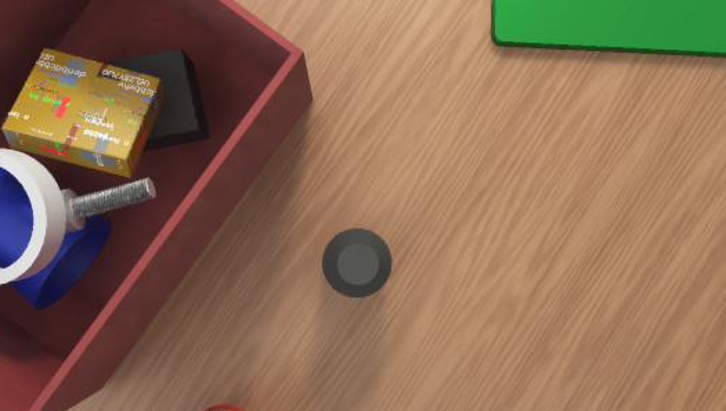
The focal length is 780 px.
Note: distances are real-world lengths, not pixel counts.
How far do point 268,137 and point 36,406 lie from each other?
0.243 meters

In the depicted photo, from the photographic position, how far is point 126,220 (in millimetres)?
661

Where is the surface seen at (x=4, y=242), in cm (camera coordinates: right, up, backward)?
(-25.8, -2.8, -57.9)

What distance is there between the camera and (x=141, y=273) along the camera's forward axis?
497 millimetres

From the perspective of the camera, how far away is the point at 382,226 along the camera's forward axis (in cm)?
67.0

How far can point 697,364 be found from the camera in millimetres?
671

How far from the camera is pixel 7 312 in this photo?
655 mm

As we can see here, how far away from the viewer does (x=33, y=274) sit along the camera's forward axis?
565mm

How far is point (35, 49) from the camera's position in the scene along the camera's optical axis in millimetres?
639

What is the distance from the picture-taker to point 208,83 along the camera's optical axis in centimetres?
66.8

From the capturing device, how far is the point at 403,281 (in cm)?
66.8

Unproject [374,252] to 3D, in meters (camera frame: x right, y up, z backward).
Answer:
(0.008, -0.034, -0.557)

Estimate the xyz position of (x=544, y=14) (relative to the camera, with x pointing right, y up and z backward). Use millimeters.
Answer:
(157, 164, -670)
